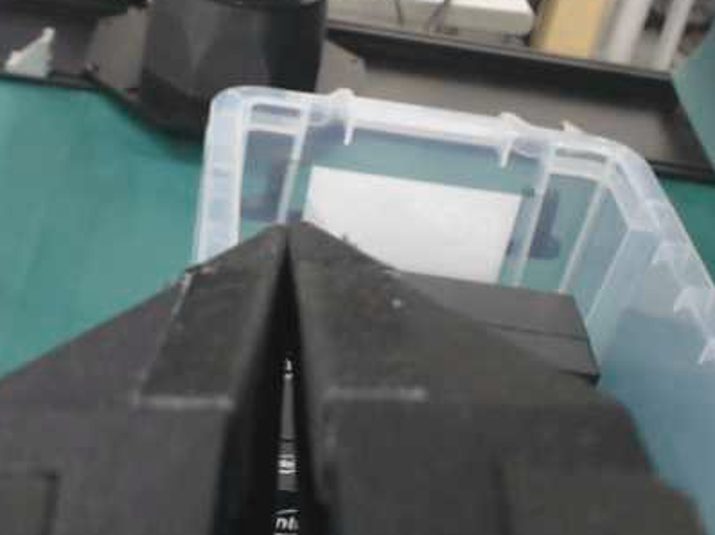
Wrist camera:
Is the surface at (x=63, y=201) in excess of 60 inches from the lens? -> Nope.
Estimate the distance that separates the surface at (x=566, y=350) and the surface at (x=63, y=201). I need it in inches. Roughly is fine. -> ~13 inches.
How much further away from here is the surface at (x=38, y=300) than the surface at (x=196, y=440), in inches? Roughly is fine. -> ~20 inches.
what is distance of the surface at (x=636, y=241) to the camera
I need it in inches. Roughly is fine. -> ~19 inches.
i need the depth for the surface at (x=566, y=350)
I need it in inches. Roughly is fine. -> ~19 inches.
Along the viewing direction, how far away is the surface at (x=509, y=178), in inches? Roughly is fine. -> ~21 inches.
